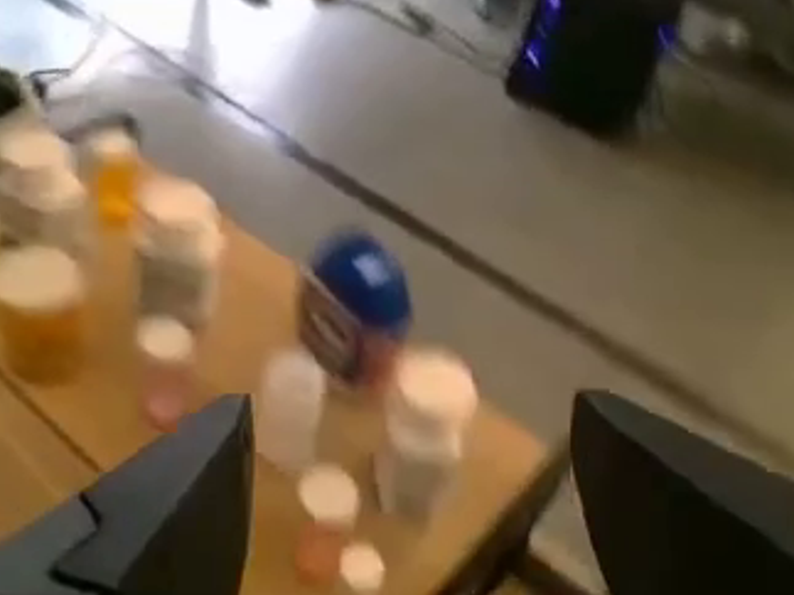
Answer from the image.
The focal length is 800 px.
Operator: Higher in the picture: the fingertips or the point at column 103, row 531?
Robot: The fingertips are higher in the picture.
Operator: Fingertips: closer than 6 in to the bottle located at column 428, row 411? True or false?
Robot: false
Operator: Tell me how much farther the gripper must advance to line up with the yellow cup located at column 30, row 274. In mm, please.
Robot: Approx. 300 mm.
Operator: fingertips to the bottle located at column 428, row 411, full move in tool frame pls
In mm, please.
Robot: Go 26 mm right, 131 mm down and 235 mm forward.
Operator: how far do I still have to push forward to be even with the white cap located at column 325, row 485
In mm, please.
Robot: I'd say 210 mm.
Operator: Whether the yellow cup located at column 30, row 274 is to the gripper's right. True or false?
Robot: false
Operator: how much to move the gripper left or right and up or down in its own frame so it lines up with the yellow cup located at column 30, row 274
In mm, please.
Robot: Shift 180 mm left and 86 mm down.
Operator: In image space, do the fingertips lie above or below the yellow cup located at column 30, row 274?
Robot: The fingertips appear below the yellow cup located at column 30, row 274 in the image.
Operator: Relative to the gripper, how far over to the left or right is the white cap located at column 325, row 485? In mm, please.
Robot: 22 mm left or so.
